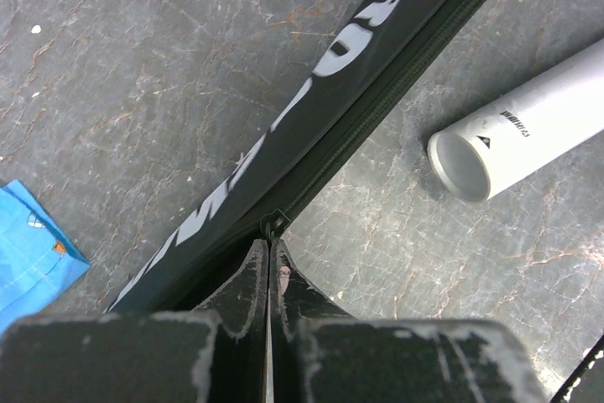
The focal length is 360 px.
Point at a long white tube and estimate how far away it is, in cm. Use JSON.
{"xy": [487, 151], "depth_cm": 26.0}
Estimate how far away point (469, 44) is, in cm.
33.0
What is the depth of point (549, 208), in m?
0.331
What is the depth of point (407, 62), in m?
0.145
